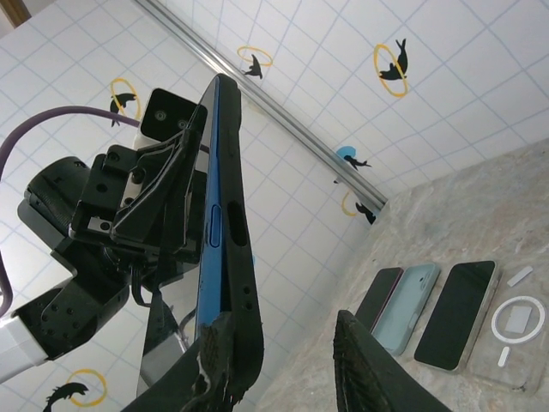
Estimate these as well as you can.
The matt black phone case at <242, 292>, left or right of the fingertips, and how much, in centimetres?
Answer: Maybe 1.3 centimetres left.
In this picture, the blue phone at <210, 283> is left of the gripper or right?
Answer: The blue phone at <210, 283>? left.
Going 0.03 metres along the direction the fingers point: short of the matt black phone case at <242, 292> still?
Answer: No
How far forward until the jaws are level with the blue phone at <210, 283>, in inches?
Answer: The blue phone at <210, 283> is 0.5 inches ahead.
